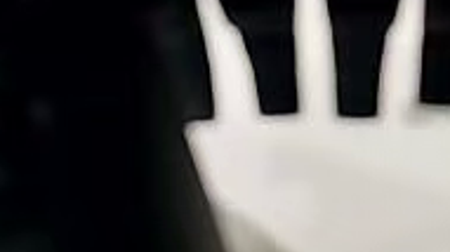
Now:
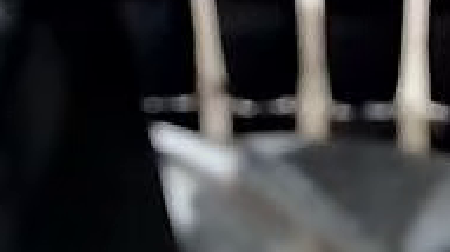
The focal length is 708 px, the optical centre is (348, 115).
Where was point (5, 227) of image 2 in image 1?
on the gripper
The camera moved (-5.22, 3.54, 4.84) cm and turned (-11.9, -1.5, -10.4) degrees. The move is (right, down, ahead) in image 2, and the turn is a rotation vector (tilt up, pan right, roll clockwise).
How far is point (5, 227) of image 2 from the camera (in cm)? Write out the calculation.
Same point in image 1: it moves with the camera, so can't triangulate
Depth ≈ 6.2 cm
